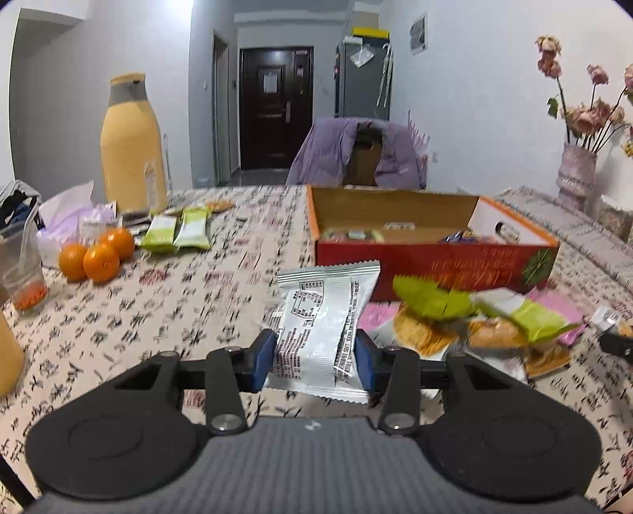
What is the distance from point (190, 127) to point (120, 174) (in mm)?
2347

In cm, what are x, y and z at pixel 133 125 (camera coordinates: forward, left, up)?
(44.7, 34.7, 26.6)

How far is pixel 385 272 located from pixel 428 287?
0.092 meters

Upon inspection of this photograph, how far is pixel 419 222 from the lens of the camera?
0.504 m

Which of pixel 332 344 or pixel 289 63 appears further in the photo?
pixel 289 63

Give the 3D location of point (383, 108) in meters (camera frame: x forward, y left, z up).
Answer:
(2.782, -0.747, 1.660)

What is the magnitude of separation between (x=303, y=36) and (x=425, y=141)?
3253mm

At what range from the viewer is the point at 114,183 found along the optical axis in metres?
0.478

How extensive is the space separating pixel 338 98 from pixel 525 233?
2.958 m

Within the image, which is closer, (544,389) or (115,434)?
(115,434)

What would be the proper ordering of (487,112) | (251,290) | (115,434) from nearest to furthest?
(115,434) → (251,290) → (487,112)

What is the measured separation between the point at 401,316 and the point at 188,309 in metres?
0.211

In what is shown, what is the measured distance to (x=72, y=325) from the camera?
24.2 cm

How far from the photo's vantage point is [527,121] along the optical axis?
91.3cm

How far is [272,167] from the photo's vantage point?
4675mm

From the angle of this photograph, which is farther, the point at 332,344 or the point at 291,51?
the point at 291,51

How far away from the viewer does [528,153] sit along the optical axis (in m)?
0.955

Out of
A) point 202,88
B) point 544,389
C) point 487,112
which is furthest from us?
point 202,88

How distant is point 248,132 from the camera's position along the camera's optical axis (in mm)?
4369

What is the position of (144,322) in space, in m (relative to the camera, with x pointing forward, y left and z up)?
(0.262, 0.172, -0.059)

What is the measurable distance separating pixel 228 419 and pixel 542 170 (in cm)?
131.7

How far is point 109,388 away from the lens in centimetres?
6.2

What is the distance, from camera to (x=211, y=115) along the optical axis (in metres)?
3.016
